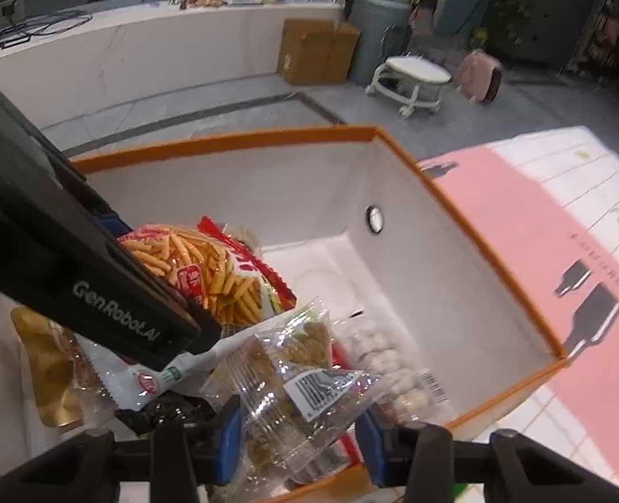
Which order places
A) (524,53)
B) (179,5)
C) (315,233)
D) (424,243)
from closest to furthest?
1. (424,243)
2. (315,233)
3. (179,5)
4. (524,53)

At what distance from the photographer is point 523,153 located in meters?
0.617

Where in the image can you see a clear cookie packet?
(304,394)

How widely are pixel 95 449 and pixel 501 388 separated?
22.7 centimetres

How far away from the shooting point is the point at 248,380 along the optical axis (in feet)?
0.464

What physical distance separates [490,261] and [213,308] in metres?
0.157

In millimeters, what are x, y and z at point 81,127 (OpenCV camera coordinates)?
(-734, -428, 1200)

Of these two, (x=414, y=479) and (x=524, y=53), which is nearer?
(x=414, y=479)

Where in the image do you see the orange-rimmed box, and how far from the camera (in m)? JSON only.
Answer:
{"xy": [490, 259], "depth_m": 0.232}

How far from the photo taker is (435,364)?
0.288 metres

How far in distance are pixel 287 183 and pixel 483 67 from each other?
6.146 ft

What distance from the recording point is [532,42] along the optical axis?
2.522 meters

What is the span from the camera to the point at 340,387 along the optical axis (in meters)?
0.138

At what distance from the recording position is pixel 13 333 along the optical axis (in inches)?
9.66

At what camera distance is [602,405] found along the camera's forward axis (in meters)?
0.303

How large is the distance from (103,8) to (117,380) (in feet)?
5.279

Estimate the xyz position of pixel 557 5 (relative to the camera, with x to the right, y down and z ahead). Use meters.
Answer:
(1.805, -1.894, 2.334)

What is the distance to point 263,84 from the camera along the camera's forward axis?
155.2cm

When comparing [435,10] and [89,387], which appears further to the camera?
[435,10]
